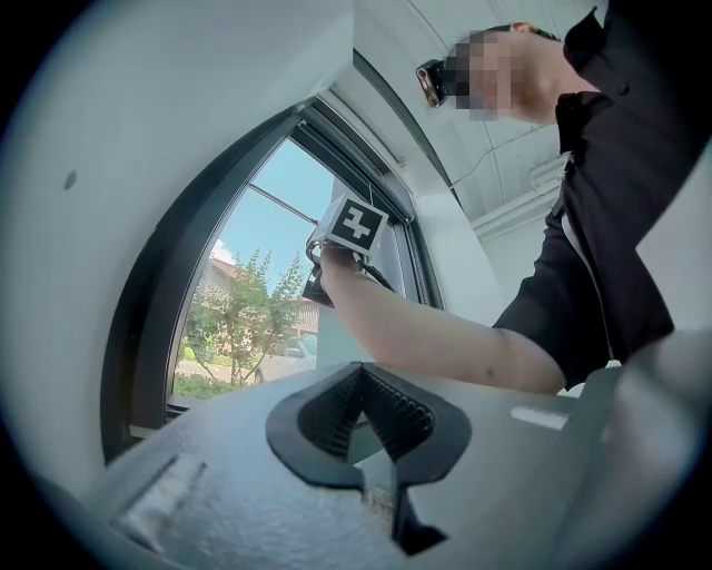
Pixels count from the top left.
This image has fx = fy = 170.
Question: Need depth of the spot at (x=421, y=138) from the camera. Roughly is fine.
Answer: About 1.09 m from the camera.

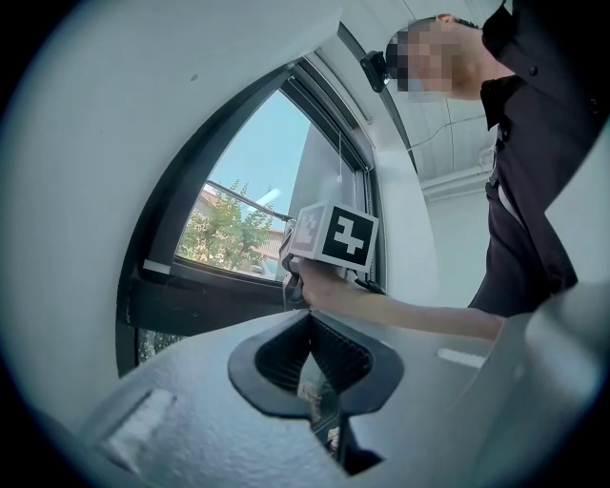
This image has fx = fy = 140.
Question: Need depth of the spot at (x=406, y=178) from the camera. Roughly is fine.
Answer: About 0.68 m from the camera.

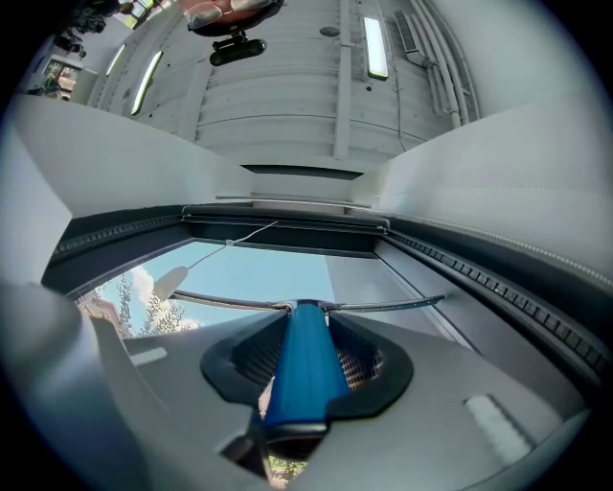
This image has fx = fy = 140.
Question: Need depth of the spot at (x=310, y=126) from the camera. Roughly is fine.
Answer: About 1.23 m from the camera.

